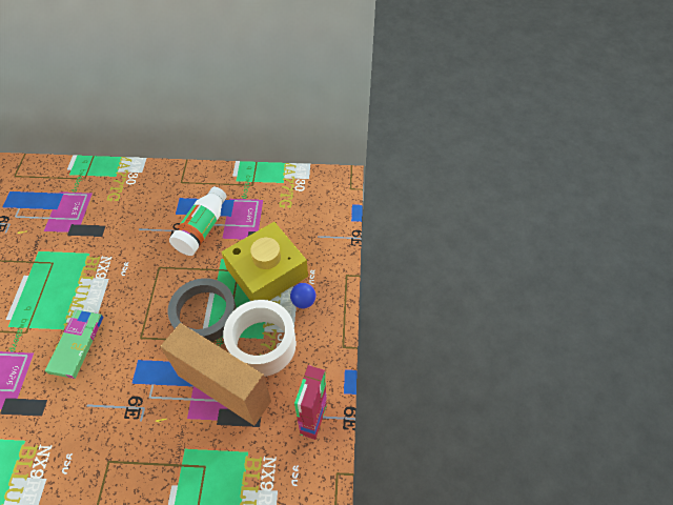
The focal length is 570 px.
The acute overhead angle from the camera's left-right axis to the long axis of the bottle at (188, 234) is 67°.
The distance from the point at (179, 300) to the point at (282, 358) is 194mm.
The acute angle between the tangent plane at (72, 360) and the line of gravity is 89°.
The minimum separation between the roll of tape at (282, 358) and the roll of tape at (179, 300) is 7mm.
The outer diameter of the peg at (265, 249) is 44mm.
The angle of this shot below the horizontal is 57°.
